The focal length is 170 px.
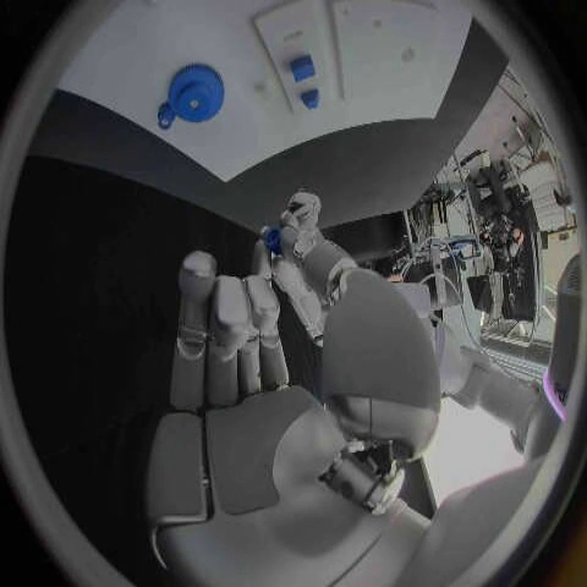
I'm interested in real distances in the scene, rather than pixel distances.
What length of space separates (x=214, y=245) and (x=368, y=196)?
2.241ft

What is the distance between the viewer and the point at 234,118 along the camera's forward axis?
0.160 m

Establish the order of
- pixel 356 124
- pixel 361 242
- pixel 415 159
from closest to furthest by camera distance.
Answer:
pixel 356 124 < pixel 415 159 < pixel 361 242

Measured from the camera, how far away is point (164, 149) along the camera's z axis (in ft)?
0.542

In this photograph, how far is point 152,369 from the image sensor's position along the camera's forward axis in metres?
0.423

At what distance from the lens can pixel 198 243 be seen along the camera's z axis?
65.2 centimetres

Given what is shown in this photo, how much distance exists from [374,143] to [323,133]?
107mm

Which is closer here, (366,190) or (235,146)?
(235,146)

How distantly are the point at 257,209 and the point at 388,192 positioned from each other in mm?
393

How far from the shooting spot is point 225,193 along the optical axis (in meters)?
0.326

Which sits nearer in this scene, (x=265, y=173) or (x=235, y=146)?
(x=235, y=146)

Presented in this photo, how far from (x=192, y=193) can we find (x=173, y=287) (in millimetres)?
377

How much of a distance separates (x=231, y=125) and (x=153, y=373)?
0.614m

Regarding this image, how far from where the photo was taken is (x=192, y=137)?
0.165 metres

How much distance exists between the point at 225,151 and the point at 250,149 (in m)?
0.039

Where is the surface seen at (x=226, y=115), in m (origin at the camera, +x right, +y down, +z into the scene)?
(-0.079, -0.182, 0.154)

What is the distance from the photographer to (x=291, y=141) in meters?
0.223

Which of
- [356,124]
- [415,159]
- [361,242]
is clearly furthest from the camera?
[361,242]

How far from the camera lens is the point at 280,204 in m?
0.431

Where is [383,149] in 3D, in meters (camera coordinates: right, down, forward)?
(0.185, -0.226, 0.245)

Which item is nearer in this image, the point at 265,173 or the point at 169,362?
the point at 265,173

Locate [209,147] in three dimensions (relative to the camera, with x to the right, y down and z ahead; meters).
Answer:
(-0.120, -0.177, 0.194)

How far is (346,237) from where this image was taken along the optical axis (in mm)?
1355
